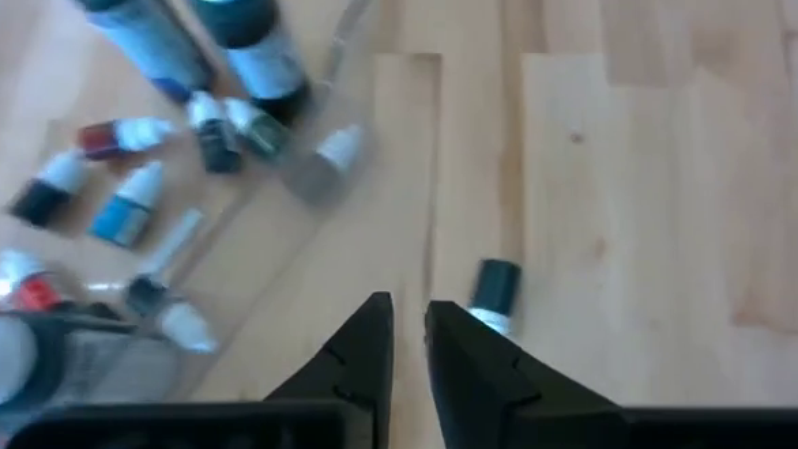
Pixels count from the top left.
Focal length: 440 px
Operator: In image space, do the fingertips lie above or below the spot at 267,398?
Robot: above
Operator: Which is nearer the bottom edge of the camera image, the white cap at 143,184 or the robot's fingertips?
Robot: the robot's fingertips
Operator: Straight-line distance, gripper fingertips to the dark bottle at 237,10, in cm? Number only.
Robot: 13.9
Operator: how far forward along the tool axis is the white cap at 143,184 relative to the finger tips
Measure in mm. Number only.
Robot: 136
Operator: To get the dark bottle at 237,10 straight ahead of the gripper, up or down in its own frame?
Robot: up
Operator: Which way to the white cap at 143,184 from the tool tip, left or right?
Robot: left
